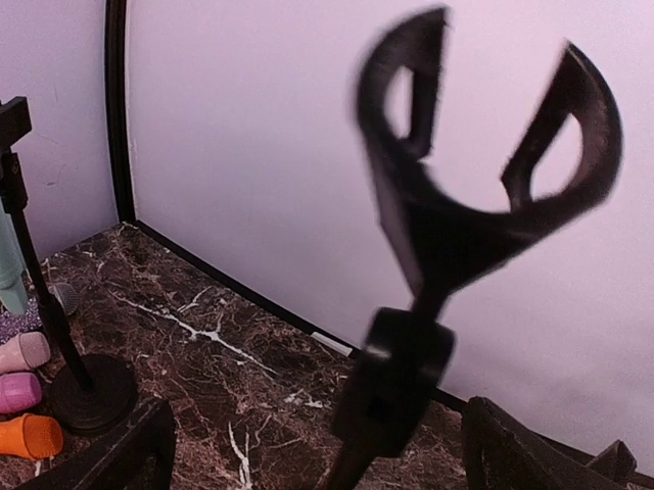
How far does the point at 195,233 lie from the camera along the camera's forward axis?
575mm

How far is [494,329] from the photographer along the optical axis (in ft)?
1.132

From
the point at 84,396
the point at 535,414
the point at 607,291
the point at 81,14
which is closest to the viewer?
the point at 607,291

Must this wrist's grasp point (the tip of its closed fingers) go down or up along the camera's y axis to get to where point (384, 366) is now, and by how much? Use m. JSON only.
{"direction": "up", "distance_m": 0.029}

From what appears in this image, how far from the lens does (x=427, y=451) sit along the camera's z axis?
0.329 meters

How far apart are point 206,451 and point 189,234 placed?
0.381 metres

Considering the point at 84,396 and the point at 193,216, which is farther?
the point at 193,216

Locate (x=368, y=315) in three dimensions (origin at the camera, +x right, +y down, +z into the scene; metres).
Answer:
(0.065, 0.089, 0.437)

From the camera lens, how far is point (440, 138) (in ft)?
0.989

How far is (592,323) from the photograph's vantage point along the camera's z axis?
277 millimetres

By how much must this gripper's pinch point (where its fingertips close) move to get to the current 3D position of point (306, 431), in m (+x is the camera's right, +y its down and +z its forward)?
(-0.013, 0.147, 0.246)

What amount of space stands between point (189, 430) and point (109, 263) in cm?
33.8

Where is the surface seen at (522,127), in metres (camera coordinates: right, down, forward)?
(0.177, -0.103, 0.255)

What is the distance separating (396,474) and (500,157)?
12.87 inches

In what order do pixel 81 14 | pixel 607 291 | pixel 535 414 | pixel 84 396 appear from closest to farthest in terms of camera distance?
pixel 607 291 < pixel 84 396 < pixel 535 414 < pixel 81 14

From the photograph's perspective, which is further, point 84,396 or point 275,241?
point 275,241

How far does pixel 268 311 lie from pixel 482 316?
286 millimetres

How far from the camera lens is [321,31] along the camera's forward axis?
1.037 ft

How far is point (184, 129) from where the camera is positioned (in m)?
0.488

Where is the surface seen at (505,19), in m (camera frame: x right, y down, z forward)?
(0.159, -0.191, 0.224)

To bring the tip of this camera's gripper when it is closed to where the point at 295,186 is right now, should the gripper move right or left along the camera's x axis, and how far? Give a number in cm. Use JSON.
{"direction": "left", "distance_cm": 2.6}

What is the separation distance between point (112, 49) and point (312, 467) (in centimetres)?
70.1

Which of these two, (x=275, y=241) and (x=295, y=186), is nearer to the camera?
(x=295, y=186)

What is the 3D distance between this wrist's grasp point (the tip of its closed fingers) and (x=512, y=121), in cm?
28.5

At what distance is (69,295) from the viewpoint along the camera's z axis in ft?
1.301

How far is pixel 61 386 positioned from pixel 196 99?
41.4 cm

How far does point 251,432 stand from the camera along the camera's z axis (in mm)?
329
